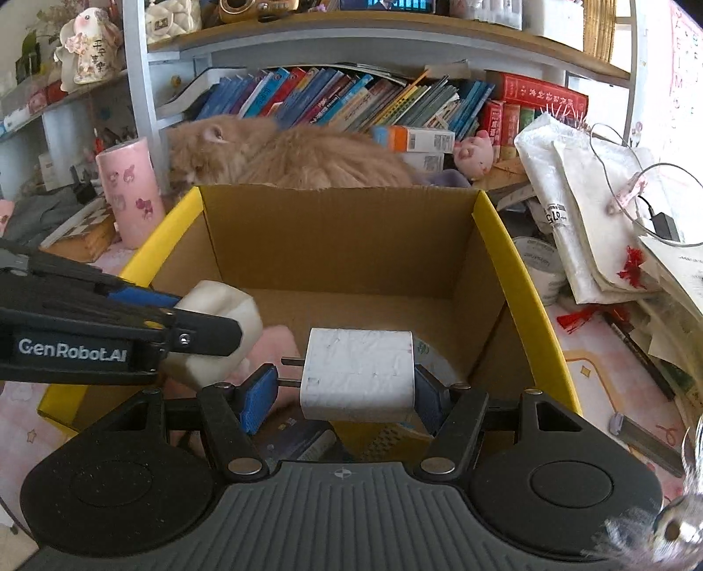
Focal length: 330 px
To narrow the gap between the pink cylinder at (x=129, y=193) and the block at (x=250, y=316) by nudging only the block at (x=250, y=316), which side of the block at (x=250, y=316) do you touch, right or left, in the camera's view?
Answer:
right
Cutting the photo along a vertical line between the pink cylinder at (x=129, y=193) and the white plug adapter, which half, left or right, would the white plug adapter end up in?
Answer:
right
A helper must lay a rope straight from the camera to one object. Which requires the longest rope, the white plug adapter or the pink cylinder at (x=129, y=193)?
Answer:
the pink cylinder
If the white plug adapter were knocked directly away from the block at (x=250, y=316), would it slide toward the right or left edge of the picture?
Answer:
right
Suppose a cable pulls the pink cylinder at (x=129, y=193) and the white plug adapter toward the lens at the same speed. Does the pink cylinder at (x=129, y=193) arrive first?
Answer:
no
